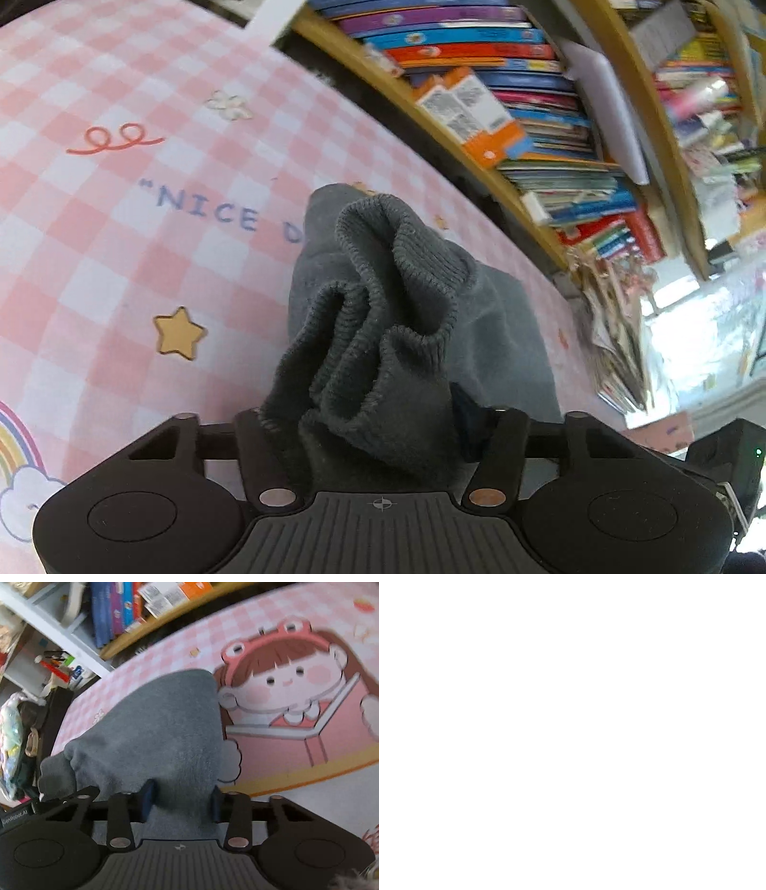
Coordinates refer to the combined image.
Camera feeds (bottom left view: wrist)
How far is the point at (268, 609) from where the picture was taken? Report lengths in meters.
0.268m

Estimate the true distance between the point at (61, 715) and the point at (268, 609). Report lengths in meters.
0.634m

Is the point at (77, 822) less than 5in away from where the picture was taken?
yes

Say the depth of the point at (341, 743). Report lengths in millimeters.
137mm

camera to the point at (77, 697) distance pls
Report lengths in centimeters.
56.6cm

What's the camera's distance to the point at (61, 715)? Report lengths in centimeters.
55.5cm

